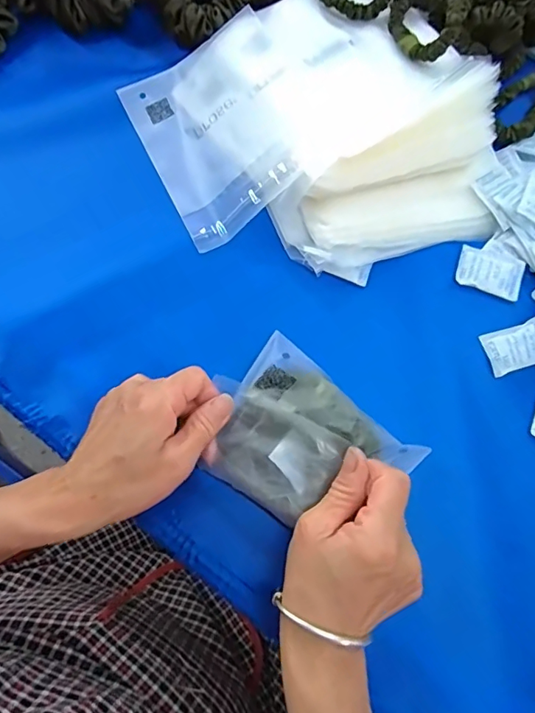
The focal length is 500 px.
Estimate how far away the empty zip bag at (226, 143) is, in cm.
40.6
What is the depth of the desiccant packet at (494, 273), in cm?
37.5
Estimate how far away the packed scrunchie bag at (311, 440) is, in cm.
32.0
